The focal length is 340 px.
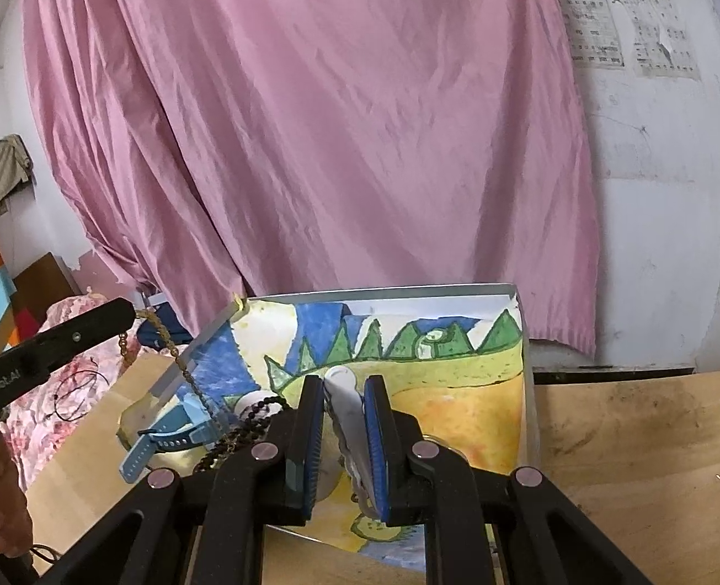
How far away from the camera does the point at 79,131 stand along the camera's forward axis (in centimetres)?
85.8

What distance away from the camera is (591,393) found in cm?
21.1

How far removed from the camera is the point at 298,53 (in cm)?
60.5

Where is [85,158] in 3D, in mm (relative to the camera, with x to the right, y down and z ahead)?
(-1117, -567, 972)

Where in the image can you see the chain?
(193,383)

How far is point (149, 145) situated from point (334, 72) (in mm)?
506

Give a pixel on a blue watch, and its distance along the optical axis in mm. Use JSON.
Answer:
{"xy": [165, 438], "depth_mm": 230}

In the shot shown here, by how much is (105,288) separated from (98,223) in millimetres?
867

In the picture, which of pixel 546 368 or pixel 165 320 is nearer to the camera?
pixel 546 368

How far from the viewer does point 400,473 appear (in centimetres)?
7.0

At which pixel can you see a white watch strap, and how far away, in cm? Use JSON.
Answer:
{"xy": [342, 389], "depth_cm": 11.4}

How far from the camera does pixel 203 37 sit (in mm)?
619

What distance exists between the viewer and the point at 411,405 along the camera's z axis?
0.258 meters

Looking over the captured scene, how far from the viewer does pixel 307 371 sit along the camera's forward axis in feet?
1.073

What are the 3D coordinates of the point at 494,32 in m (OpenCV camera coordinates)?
(0.255, -0.478, 0.451)

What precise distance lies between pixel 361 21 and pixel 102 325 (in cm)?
68.9

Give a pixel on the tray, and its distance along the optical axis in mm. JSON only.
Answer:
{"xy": [374, 293], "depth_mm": 369}

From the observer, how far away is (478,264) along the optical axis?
29.53 inches

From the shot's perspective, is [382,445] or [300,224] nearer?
[382,445]

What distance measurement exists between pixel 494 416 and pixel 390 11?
0.688 metres

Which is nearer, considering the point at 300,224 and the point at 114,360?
the point at 300,224

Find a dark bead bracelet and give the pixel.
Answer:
(259, 406)
